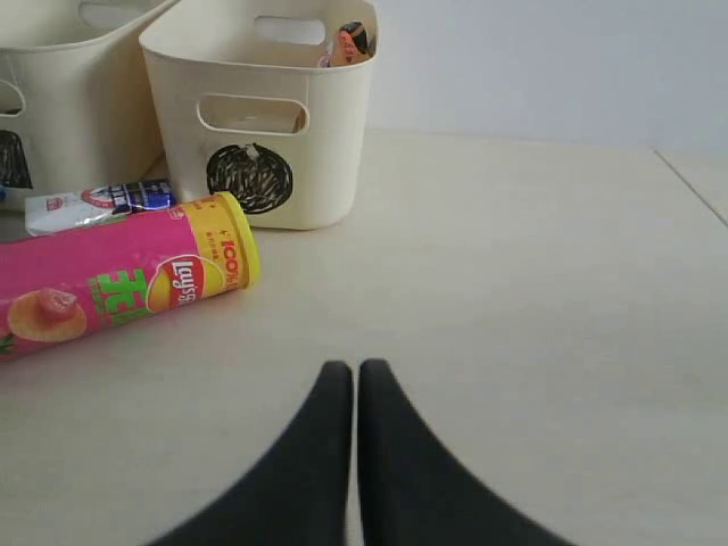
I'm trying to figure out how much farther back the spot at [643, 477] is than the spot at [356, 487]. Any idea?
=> 20.6 cm
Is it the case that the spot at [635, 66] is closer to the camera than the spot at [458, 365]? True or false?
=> False
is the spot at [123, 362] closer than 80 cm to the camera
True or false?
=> True
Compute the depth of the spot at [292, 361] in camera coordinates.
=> 36.2 cm
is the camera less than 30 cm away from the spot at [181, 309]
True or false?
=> False
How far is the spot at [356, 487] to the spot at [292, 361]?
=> 26.3 cm
